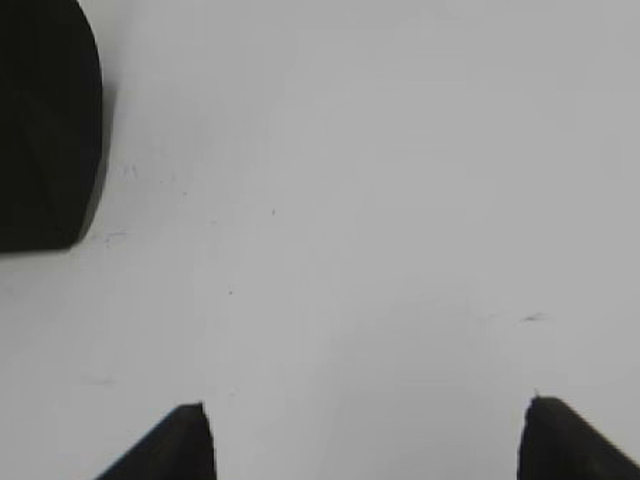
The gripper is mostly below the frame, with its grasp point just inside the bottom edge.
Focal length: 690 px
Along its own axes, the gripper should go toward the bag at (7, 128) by 6.5 in left and 0.7 in up.
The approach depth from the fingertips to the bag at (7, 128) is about 9.4 in.
